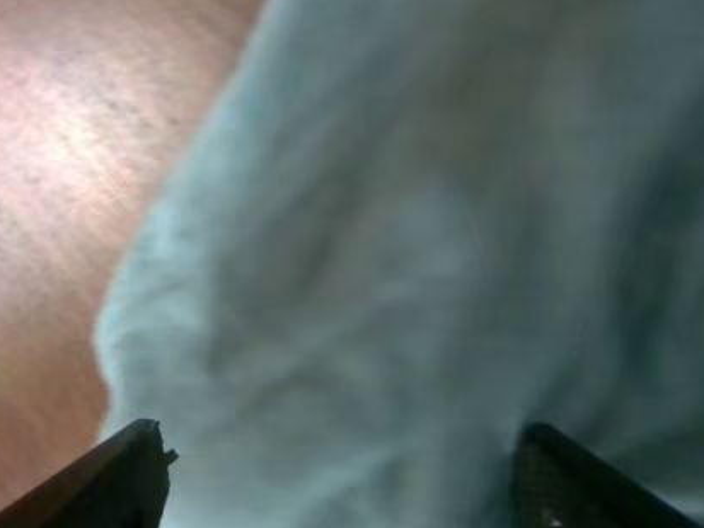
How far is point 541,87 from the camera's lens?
0.375ft

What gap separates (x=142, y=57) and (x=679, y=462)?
16.6cm

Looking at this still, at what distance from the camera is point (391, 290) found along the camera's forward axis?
134mm

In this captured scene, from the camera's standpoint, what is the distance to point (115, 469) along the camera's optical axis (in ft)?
0.244

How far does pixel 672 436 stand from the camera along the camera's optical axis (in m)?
0.119

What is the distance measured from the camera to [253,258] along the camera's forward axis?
0.147 metres

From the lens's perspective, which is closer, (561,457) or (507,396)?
(561,457)

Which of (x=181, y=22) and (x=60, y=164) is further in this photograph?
(x=60, y=164)

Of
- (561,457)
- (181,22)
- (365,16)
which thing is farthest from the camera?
(181,22)

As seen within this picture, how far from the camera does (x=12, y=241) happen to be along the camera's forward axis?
0.632ft

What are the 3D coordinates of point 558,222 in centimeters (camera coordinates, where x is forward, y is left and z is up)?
(11.8, -4.4, 0.9)

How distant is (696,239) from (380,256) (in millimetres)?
66

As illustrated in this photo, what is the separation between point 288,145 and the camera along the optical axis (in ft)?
0.455

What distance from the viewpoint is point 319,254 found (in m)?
0.140

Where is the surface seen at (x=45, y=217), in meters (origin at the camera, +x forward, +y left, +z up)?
(0.183, 0.104, 0.016)

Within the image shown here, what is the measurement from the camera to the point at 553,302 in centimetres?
12.2

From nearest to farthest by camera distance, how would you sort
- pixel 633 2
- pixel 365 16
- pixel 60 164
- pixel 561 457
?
1. pixel 561 457
2. pixel 633 2
3. pixel 365 16
4. pixel 60 164

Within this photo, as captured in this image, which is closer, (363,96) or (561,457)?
(561,457)

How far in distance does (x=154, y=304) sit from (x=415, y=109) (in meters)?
0.095

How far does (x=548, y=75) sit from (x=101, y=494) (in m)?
0.109

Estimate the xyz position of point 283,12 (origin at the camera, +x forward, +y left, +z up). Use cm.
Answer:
(13.2, 1.7, 6.1)

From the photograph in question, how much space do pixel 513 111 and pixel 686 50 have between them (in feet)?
0.107

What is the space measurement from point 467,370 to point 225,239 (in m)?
0.072
